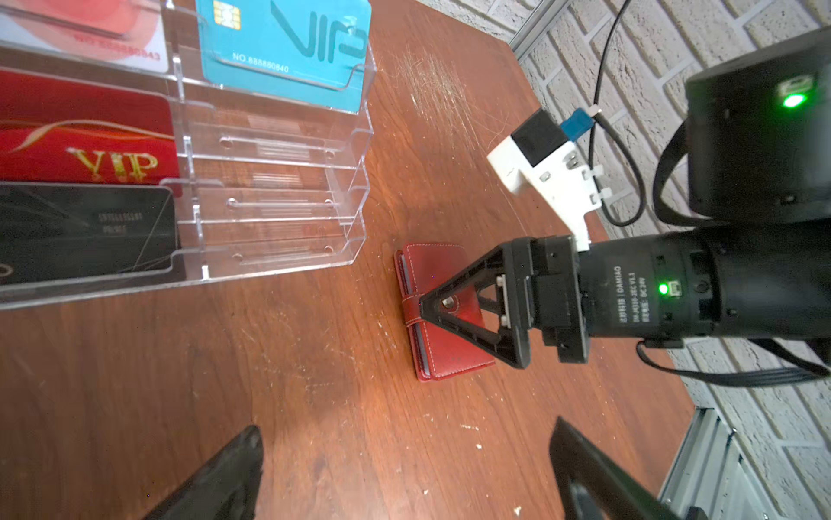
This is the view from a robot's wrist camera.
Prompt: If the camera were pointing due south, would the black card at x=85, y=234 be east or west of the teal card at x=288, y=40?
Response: east

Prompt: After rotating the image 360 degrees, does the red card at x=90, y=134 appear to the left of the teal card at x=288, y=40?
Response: yes

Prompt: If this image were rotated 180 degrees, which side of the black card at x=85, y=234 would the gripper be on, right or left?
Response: left

